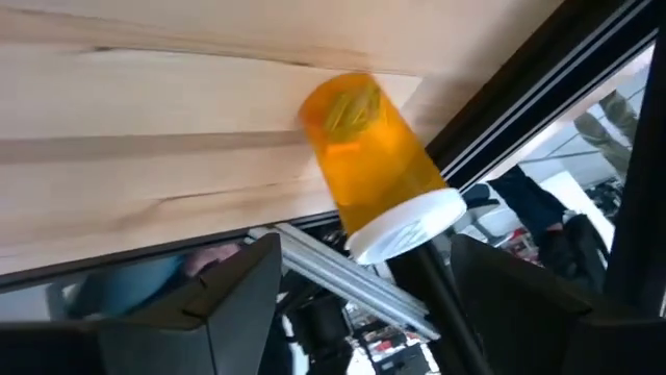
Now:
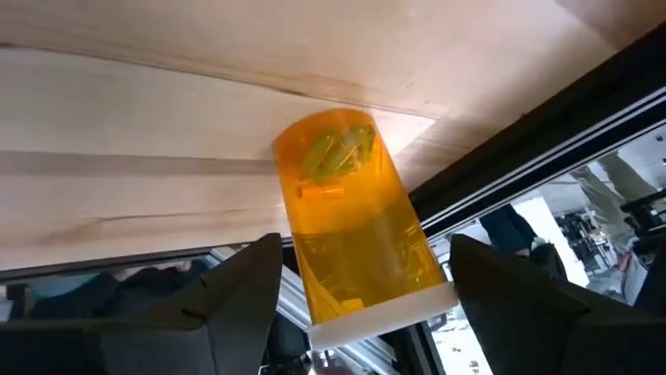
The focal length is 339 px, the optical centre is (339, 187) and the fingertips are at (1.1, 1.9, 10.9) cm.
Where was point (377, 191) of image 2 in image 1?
[392, 142]
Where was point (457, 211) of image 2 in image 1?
[467, 162]
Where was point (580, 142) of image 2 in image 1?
[555, 80]
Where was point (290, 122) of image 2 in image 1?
[308, 92]
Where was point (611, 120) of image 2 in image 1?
[577, 53]
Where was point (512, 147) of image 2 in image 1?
[497, 94]
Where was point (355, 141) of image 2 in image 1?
[364, 100]
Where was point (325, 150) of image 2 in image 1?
[340, 111]
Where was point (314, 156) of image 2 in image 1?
[333, 117]
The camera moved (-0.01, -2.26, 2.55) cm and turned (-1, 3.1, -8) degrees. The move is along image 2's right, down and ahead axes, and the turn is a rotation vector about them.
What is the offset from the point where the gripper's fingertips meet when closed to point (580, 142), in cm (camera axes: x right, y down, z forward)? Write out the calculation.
In image 1: (555, 80)
Lens distortion: small
With the camera's turn undone = (555, 80) rotated by (1, -3.1, 8) degrees = (544, 106)
Shift in x = 544 - 580 = -36 px
Pixels from centre = 544 - 339 = 205 px
Depth = (focal length × move right - pixels from centre × move ahead) / shift = (339 × (-0.01) - 205 × 2.55) / (-36) = (-3.39 - 522.75) / (-36) = -526.14 / (-36) = 14.6 cm
Right of the camera = (x - centre x) × depth / focal length = (580 - 339) × 14.6 / 339 = 10.4 cm
Down from the camera = (y - centre y) × depth / focal length = (142 - 187) × 14.6 / 339 = -1.9 cm
From the fingertips = (right, down, depth) - fingertips = (10.4, -1.9, 14.6) - (1.1, 1.9, 10.9) = (9.3, -3.8, 3.7) cm
Between the fingers? no
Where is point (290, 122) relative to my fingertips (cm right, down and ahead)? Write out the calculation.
In image 1: (308, 92)
Lens distortion: small
With the camera's turn undone = (308, 92) rotated by (1, -3.1, 8) degrees = (303, 80)
Shift in y = 80 - 122 = -42 px
Pixels from centre = 80 - 187 = -107 px
Depth = (focal length × move down - pixels from centre × move ahead) / shift = (339 × (-2.26) - (-107) × 2.55) / (-42) = (-766.14 - (-272.85)) / (-42) = -493.29 / (-42) = 11.7 cm
Right of the camera = (x - centre x) × depth / focal length = (290 - 339) × 11.7 / 339 = -1.7 cm
Down from the camera = (y - centre y) × depth / focal length = (122 - 187) × 11.7 / 339 = -2.2 cm
From the fingertips = (right, down, depth) - fingertips = (-1.7, -2.2, 11.7) - (1.1, 1.9, 10.9) = (-2.8, -4.1, 0.8) cm
Between the fingers? no
